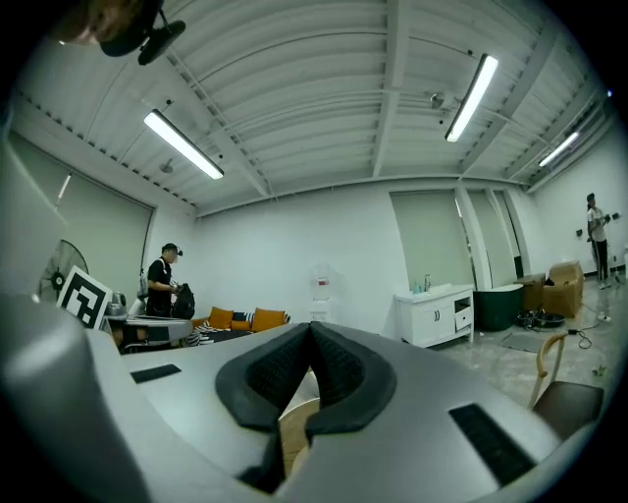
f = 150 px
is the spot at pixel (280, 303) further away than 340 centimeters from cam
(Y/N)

N.

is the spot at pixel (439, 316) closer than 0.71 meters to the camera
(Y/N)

N.

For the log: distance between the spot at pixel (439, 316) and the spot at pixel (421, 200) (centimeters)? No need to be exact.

195 centimeters.

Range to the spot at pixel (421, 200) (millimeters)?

2253 millimeters.

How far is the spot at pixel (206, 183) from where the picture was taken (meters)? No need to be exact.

2.19 meters.

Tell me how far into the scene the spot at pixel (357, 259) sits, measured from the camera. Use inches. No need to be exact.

85 inches.

